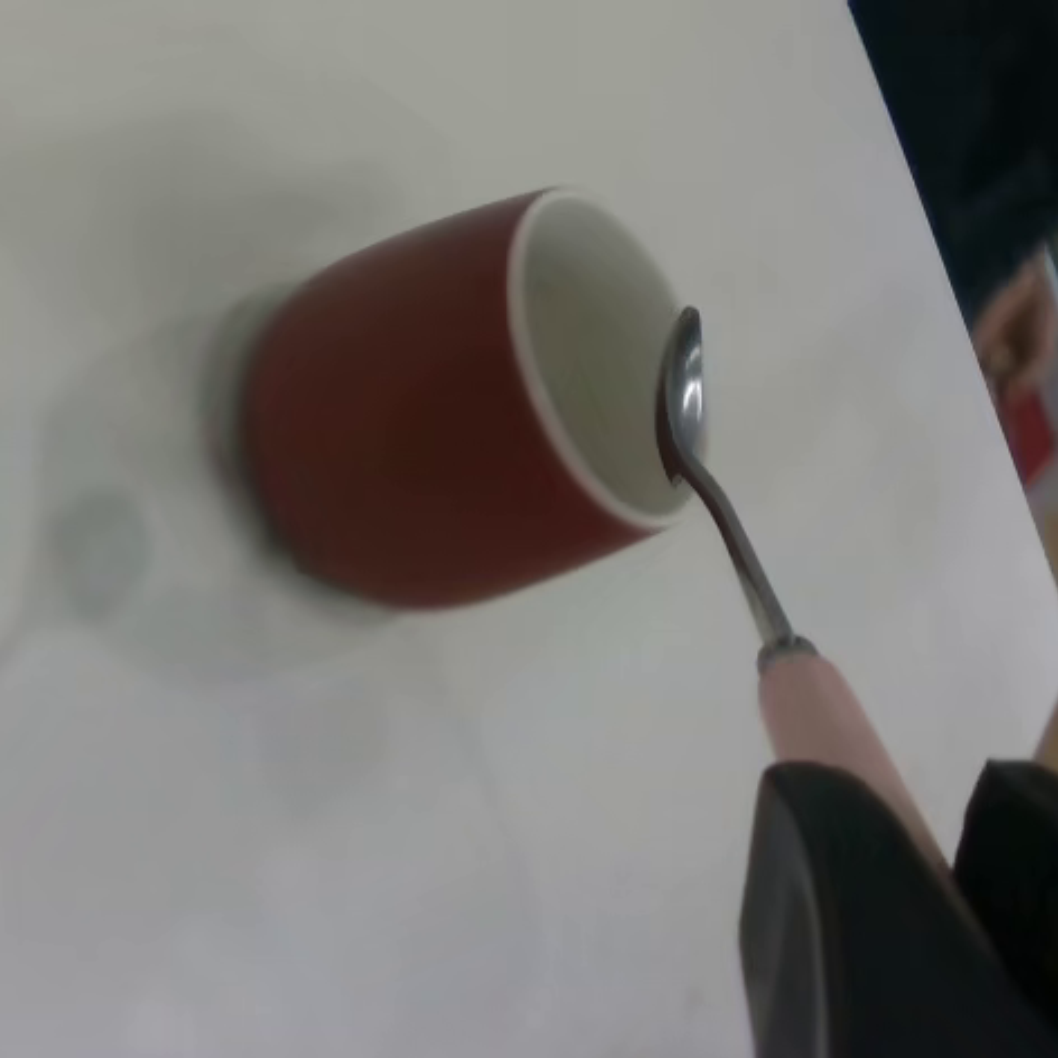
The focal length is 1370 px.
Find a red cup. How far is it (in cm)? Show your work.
Location: (449, 393)
Opposite edges: (411, 232), (528, 583)
Apparent size = √((528 − 411)² + (583 − 232)²) = 370 px
Real size ≈ 8.5 cm
Depth = focal length × real size ÷ apparent size = 1370 × 8.5 ÷ 370 = 31.5 cm
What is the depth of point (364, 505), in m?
0.309
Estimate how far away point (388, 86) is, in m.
0.419
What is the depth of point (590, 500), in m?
0.284
